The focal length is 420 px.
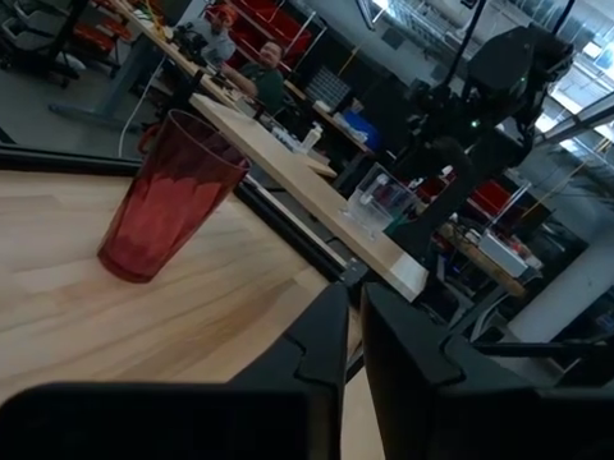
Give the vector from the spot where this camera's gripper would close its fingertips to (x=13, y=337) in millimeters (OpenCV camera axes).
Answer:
(-216, 55, 179)

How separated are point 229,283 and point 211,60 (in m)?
2.680

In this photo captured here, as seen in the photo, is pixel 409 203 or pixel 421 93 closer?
pixel 421 93

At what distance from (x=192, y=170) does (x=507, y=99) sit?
14.04 inches

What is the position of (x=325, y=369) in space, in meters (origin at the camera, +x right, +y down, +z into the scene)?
(0.003, 0.021, 0.063)

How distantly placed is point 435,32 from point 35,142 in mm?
3896

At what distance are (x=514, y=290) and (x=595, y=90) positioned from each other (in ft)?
7.953

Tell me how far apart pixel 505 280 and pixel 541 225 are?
2.530 meters

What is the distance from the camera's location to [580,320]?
4.344 meters

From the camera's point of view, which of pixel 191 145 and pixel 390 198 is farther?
pixel 390 198

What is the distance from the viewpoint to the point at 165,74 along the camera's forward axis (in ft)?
10.779

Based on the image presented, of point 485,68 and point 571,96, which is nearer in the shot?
point 485,68

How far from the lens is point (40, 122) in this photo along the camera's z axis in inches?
101.85

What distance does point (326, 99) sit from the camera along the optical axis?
4.595 meters

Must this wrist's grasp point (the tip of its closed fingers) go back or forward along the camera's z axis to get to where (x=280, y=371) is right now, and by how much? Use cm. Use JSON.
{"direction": "back", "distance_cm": 4.7}

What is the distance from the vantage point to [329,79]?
4583 mm

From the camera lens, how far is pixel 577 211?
429.4 centimetres

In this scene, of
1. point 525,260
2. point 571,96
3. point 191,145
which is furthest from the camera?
point 571,96

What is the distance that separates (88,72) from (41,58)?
0.587 m

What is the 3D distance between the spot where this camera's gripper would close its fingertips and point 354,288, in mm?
681

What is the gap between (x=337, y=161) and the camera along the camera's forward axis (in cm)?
448.0

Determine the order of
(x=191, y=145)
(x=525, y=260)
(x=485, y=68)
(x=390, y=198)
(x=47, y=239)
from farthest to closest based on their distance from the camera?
(x=525, y=260) → (x=390, y=198) → (x=485, y=68) → (x=47, y=239) → (x=191, y=145)

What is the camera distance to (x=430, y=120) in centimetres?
53.7

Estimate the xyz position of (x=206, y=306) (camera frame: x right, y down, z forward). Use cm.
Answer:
(-11.3, 8.6, 46.9)

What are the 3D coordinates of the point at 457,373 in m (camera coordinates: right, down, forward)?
(0.022, 0.021, 0.060)

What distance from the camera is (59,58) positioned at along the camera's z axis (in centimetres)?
321.3

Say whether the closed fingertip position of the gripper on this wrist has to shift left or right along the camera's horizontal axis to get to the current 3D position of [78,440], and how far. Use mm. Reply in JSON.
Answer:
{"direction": "left", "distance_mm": 33}
